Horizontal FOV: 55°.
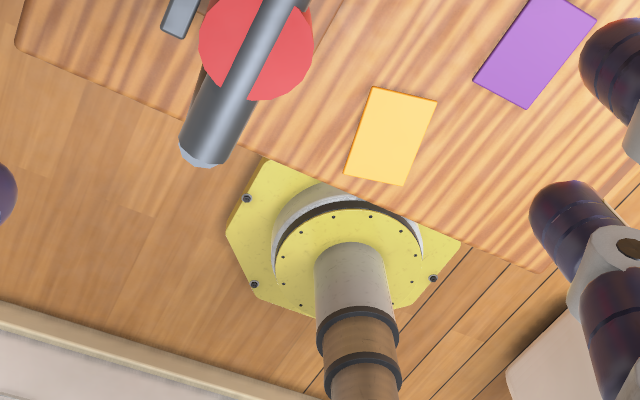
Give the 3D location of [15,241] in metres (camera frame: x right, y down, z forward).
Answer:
(-0.778, 0.106, 1.559)

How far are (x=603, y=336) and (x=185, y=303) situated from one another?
1627 mm

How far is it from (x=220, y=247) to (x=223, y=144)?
4.418 ft

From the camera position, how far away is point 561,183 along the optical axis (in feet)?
0.713

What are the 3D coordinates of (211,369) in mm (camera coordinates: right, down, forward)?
(-326, 509, 1834)

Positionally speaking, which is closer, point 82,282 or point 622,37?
point 622,37

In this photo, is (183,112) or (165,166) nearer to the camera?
(183,112)

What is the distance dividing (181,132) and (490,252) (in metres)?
0.426

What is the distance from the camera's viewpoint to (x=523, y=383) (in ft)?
5.666

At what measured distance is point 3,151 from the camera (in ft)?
4.629

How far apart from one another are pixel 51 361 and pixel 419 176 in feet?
4.602

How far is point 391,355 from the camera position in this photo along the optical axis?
3.845ft

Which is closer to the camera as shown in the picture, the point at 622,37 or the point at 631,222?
the point at 622,37

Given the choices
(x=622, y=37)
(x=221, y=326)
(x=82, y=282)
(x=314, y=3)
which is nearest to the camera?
(x=622, y=37)

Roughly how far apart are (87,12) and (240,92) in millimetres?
271

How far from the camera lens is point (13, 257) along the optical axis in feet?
5.210

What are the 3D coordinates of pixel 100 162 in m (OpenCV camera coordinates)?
(-0.518, -0.088, 1.439)

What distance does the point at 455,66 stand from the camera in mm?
508

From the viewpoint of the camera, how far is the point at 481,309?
5.811 feet

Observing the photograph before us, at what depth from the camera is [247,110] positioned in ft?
0.892

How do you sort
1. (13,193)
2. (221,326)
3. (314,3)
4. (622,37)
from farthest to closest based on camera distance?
(221,326) → (314,3) → (13,193) → (622,37)

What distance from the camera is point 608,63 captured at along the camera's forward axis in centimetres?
17.4

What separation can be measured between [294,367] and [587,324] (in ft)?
5.827
